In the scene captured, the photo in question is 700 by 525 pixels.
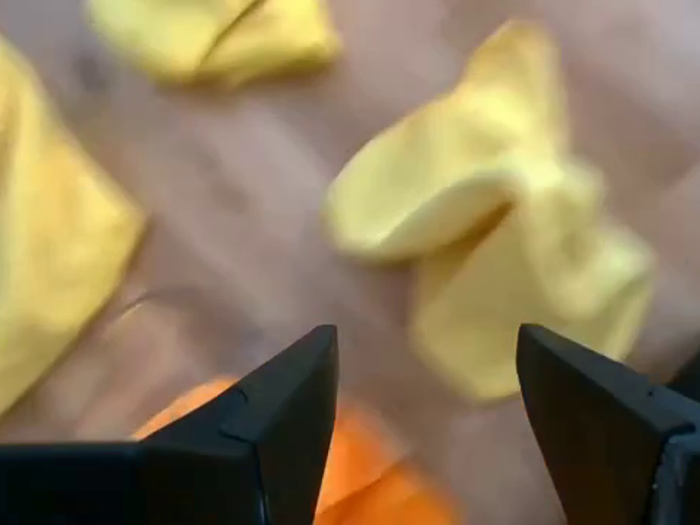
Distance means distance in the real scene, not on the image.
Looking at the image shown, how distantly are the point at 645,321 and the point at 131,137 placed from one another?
13.15 inches

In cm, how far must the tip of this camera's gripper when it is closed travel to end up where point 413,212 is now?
12.9

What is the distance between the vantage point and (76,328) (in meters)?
0.290

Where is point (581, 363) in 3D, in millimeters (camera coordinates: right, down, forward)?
(41, 18, 80)

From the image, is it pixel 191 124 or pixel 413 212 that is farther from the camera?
pixel 191 124

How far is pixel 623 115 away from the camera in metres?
0.265

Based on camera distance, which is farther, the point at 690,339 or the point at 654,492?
the point at 690,339

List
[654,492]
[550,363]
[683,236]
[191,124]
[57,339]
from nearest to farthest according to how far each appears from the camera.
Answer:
1. [654,492]
2. [550,363]
3. [683,236]
4. [57,339]
5. [191,124]

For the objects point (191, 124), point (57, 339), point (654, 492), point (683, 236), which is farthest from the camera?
point (191, 124)

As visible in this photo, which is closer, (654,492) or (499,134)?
(654,492)

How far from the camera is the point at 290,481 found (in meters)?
0.072

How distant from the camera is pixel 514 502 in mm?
254

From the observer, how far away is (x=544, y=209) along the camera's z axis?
0.183 m

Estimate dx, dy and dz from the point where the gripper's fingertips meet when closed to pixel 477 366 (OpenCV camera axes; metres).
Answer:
(0.051, 0.038, 0.147)

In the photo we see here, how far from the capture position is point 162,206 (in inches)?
12.17

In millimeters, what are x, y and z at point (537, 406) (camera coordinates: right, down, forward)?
(38, 29, 91)

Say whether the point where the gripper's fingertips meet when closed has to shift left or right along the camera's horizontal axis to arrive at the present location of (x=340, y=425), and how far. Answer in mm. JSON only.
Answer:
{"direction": "left", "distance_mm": 25}

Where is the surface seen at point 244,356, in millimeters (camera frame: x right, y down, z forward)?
(-63, 57, 290)

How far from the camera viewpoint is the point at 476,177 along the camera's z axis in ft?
0.629

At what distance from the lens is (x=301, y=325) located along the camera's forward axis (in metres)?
0.286

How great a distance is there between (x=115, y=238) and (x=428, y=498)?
0.237m

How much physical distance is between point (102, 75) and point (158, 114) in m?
0.050

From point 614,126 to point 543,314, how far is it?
0.131 m

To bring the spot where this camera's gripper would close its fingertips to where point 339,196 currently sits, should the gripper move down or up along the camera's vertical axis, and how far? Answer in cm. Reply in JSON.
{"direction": "up", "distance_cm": 5.7}

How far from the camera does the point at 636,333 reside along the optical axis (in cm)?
25.1

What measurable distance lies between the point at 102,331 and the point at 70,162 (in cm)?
10.7

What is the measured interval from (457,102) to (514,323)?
12.4 cm
